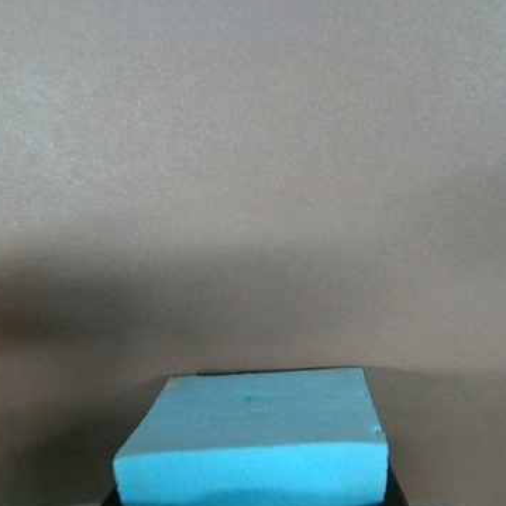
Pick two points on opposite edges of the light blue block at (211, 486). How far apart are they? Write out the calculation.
Real size: about 5.9 cm
Edge pixels: (119, 486), (384, 486)
Size in pixels = 384 - 119 = 265 px
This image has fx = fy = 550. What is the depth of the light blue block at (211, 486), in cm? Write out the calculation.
Distance from the camera = focal length * real size / size in pixels = 550 * 5.9 / 265 = 12.2 cm
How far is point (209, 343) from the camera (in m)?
0.184
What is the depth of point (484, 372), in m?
0.174
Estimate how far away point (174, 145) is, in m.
0.173
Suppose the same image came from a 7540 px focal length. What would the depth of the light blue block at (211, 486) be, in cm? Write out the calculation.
Distance from the camera = focal length * real size / size in pixels = 7540 * 5.9 / 265 = 167.9 cm
